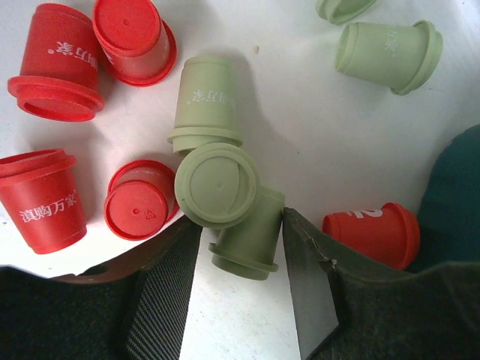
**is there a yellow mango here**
No.

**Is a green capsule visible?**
Yes.

